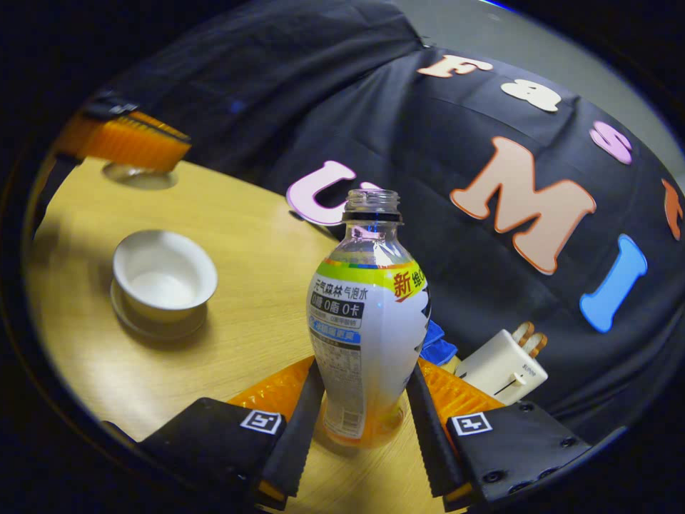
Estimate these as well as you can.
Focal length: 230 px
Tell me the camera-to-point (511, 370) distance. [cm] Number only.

26.1

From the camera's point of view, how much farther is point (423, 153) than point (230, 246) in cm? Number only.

30.7

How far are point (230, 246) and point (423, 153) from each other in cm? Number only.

67.6

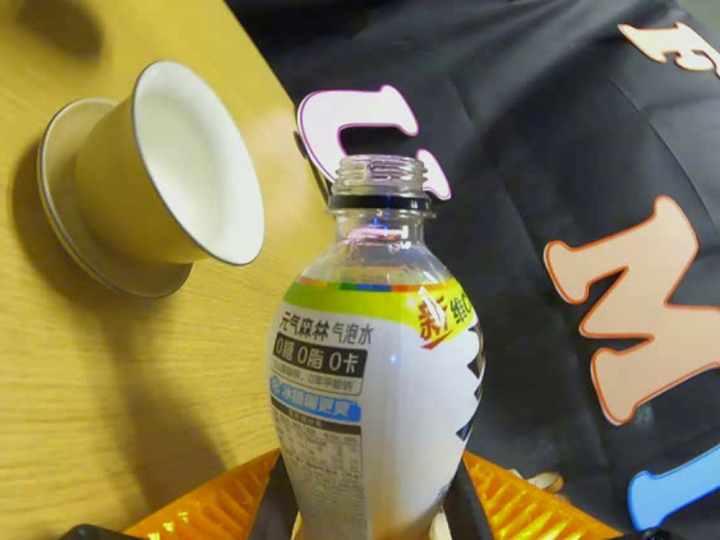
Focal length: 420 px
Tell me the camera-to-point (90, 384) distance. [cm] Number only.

12.7

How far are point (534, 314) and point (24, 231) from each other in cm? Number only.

71.7

